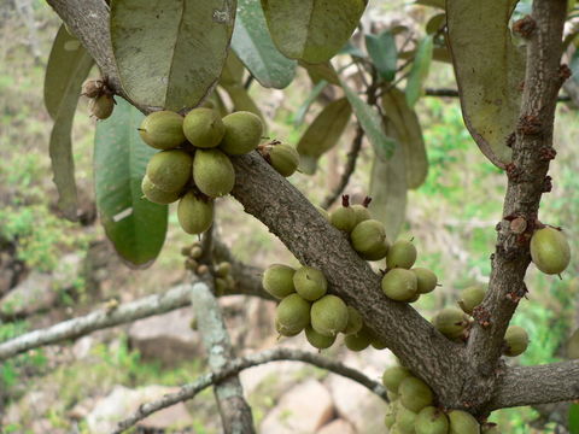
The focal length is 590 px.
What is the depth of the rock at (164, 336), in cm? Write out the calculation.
Edge pixels: (130, 349), (196, 331)
Real size ≈ 17.6 cm
Apparent size = √((196 - 130)² + (349 - 331)²) = 68 px
Distance = focal length × real size / apparent size = 590 × 17.6 / 68 = 152.7 cm
